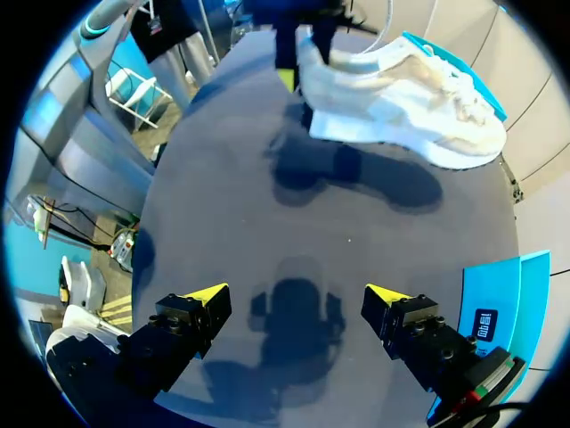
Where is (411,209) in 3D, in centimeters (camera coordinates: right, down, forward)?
(19.4, -1.6, 28.0)

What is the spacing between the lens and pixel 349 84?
0.144 m

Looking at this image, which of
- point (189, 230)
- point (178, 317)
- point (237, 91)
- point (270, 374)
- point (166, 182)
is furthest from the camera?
point (237, 91)

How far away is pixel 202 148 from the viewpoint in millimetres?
326

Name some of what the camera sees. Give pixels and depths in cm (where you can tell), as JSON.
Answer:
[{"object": "white sneaker", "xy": [401, 88]}, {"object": "table", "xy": [299, 300], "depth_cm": 24.8}]

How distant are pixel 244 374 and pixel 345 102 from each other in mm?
391

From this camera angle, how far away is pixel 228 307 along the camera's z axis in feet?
0.363

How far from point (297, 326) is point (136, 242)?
1.127 ft

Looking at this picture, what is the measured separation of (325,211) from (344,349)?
0.700 feet

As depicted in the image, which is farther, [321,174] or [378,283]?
[321,174]

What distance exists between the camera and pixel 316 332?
233 millimetres

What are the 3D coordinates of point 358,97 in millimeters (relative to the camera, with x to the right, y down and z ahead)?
(61, -122, 152)

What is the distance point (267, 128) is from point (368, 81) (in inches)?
9.40

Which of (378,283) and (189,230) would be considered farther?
(189,230)

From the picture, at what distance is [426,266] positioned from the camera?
0.253 meters

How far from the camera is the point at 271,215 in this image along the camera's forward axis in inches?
11.15

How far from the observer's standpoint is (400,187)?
0.958 ft

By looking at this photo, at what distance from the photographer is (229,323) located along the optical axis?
0.238 meters
